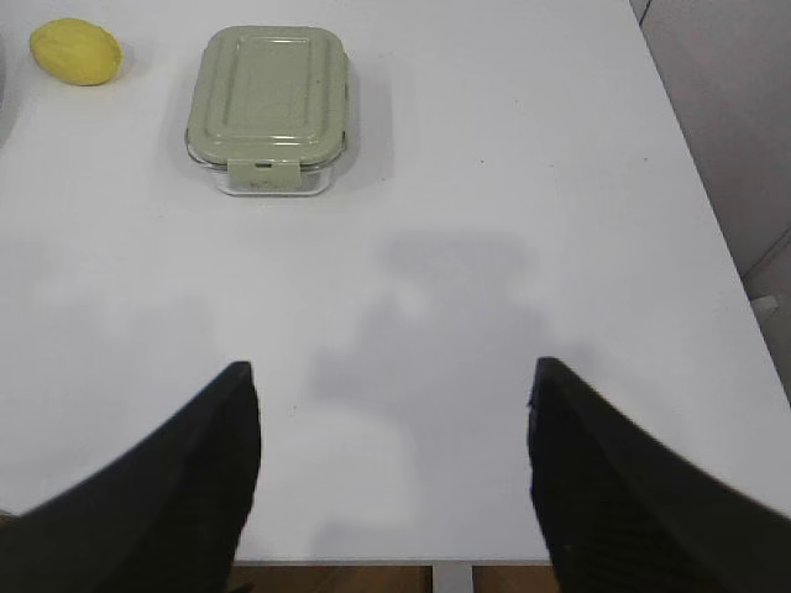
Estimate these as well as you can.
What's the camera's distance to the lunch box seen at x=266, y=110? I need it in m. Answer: I'd estimate 0.415 metres.
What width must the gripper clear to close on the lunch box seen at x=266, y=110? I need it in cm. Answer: I'd say 10.8 centimetres.
